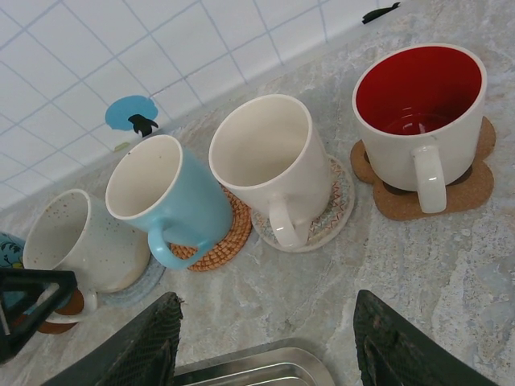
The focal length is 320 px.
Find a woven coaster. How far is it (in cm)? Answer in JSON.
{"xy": [221, 242], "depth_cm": 32.7}
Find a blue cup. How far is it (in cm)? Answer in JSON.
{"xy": [170, 202], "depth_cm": 24.5}
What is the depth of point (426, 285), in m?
0.233
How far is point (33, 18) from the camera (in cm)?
37.2
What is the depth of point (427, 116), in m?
0.273
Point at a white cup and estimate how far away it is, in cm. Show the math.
Position in the image: (269, 161)
Opposite edges: (231, 112), (324, 208)
Apparent span = sqrt((324 - 231)^2 + (208 - 112)^2) = 134 px
True span ≈ 11.1 cm
Distance = focal length * true span / apparent span = 320 * 11.1 / 134 = 26.5 cm
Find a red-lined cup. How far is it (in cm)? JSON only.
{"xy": [418, 112], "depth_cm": 27.5}
